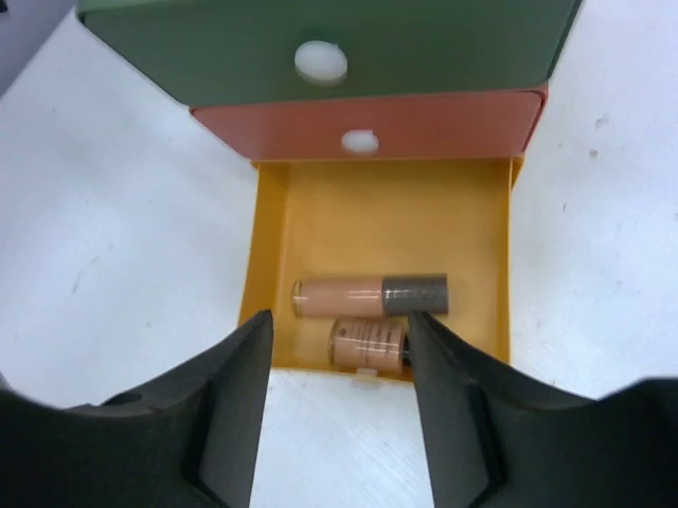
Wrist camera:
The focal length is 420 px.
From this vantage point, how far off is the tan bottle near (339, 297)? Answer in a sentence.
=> The estimated depth of the tan bottle near (339, 297) from the camera is 31.2 cm.
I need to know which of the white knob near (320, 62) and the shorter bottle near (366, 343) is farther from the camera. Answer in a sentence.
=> Checking the white knob near (320, 62) against the shorter bottle near (366, 343), the farther from the camera turns out to be the shorter bottle.
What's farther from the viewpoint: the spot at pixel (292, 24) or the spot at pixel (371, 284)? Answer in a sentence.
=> Of the pair the spot at pixel (292, 24) and the spot at pixel (371, 284), the one farther out is the spot at pixel (371, 284).
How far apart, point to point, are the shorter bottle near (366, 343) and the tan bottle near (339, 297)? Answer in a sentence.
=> Going straight from the shorter bottle near (366, 343) to the tan bottle near (339, 297) covers 4.1 cm.
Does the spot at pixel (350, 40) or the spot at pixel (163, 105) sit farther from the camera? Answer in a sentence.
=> As for the spot at pixel (350, 40) and the spot at pixel (163, 105), the farther away is the spot at pixel (163, 105).
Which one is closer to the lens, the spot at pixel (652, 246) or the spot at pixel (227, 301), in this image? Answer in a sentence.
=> Of the spot at pixel (652, 246) and the spot at pixel (227, 301), the lower depth value goes to the spot at pixel (652, 246).
